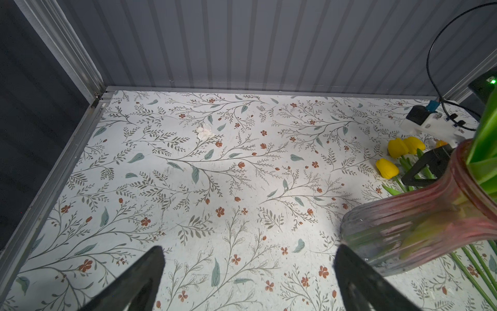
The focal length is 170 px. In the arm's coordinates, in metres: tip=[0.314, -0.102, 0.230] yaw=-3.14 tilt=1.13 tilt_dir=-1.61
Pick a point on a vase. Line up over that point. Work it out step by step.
Vase: at (401, 230)
Spot straight below the gripper: (235, 283)
Gap right in the picture ~ 0.199 m
Gap up in the picture ~ 0.045 m
Picture right, in the arm's axes = (cos(yaw), sin(yaw)) = (cos(-3.14), sin(-3.14)) = (-1.000, -0.002)
Picture up, in the arm's axes = (-sin(yaw), cos(yaw)) = (0.002, -1.000)
Move = gap right * picture right + gap up * picture up = 0.199 * (-1.000, -0.002) + 0.045 * (0.002, -1.000) = (-0.199, -0.045) m
New position = tip + move = (0.314, -0.102) + (-0.199, -0.045) = (0.115, -0.147) m
Distance to move = sqrt((-0.199)**2 + (-0.045)**2) = 0.204 m
Already lined up (within 0.02 m)? 0.204 >= 0.02, so no
